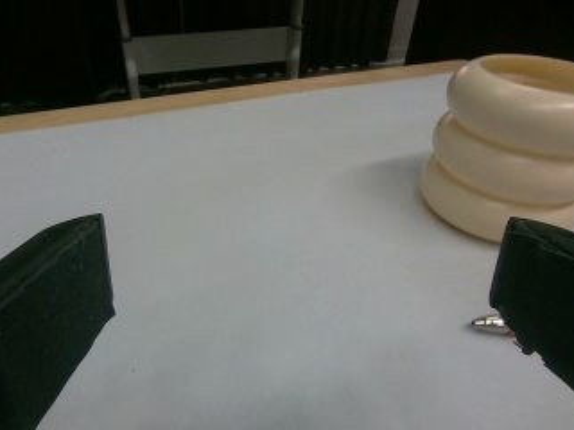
1. What's the camera depth reading for the spot at (530, 142)?
Approx. 22.1 centimeters
2. For this image, determine the depth of the point at (113, 328).
Approx. 19.2 centimeters
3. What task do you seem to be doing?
I may be about to handle the pen-like object or the cream ringed object, but I'm not holding anything yet, so the exact task is unclear.
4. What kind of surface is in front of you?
It is a smooth, whitish tabletop with a light wooden edge.
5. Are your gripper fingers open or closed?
Open, wide apart
